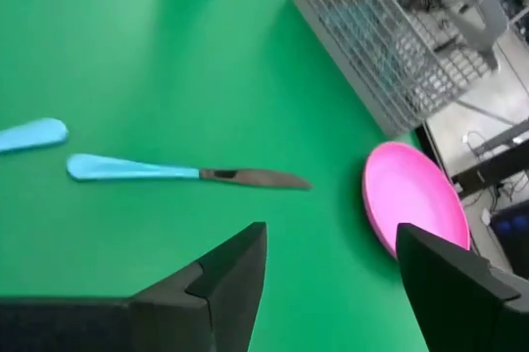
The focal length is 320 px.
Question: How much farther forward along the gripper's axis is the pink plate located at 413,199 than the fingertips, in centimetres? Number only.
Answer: 32.5

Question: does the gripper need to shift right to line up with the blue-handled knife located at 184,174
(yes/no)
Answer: No.

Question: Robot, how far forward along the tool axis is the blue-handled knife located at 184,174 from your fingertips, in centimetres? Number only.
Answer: 17.7

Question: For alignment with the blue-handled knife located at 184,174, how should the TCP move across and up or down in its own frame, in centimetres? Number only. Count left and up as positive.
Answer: [11.9, -4.4]

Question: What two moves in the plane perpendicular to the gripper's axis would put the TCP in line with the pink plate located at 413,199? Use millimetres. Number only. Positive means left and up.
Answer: [-152, -137]

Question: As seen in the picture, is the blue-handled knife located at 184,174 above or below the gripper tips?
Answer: Above.

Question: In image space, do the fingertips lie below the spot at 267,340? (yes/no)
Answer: No.

